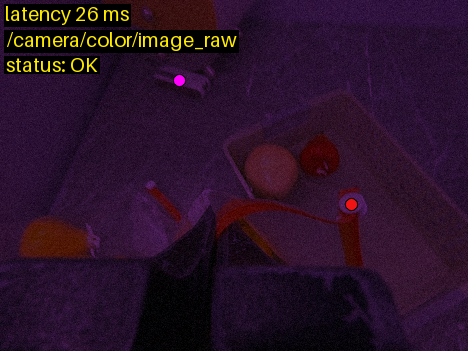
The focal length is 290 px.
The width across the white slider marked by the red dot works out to 1.6 cm.
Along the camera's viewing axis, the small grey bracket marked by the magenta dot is 53.0 cm out.
